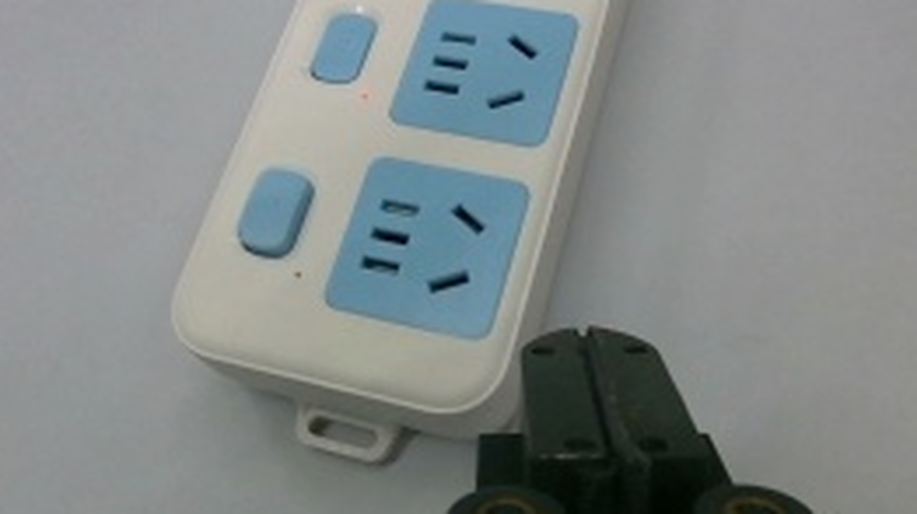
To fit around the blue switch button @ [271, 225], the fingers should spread 1.3 cm.
